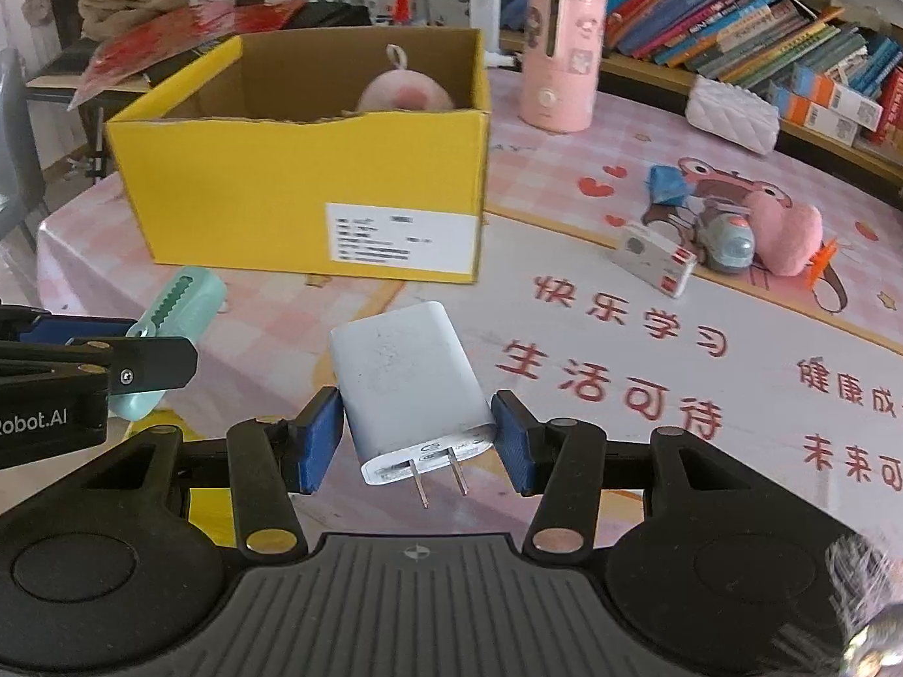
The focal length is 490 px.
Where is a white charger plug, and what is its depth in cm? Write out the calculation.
Pixel: (409, 379)
Opposite edges: (348, 426), (481, 388)
Size in pixels = sqrt((481 - 348)^2 + (426 - 388)^2) = 138 px
True size ≈ 3.8 cm
Distance from the camera = focal length * true size / size in pixels = 490 * 3.8 / 138 = 13.5 cm
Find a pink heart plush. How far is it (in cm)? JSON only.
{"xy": [784, 231], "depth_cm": 29.2}
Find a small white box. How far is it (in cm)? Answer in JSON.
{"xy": [657, 257], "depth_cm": 29.6}
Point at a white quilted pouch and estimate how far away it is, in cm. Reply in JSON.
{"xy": [732, 111], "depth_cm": 46.6}
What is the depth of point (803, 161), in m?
0.505
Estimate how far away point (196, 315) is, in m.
0.181
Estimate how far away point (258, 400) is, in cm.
26.5
